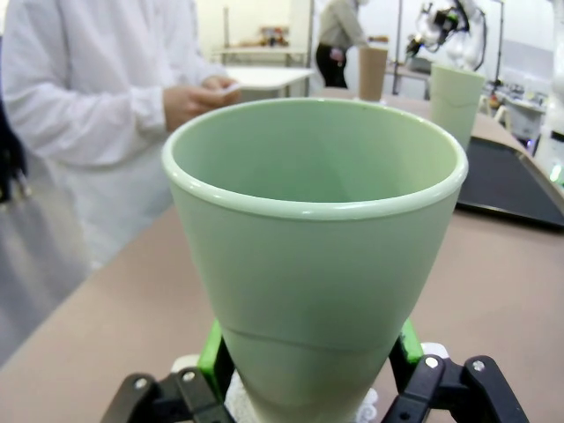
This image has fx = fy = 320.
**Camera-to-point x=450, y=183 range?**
6.1 centimetres

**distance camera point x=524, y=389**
15.5 centimetres

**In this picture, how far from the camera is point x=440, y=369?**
8.5 centimetres

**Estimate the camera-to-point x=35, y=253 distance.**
159.6 centimetres

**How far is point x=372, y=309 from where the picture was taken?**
7.0 centimetres

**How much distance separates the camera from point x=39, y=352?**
17.0 centimetres

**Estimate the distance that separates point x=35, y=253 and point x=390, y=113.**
221.5 centimetres

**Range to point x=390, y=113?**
10.2 centimetres

